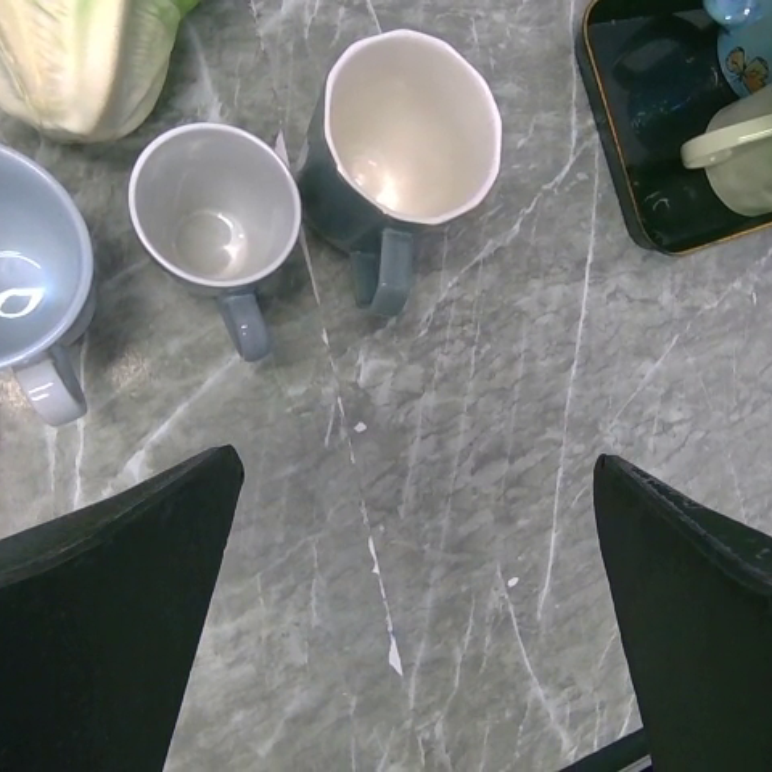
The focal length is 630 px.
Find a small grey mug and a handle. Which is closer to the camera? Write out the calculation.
Small grey mug: at (399, 156), depth ≈ 34.9 cm
Handle: at (49, 381), depth ≈ 23.9 cm
Compare the depths: 23.9 < 34.9
Answer: handle
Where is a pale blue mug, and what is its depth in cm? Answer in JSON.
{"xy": [767, 36], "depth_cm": 44.6}
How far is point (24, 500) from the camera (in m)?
0.308
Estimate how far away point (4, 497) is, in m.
0.305
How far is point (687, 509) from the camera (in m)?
0.107
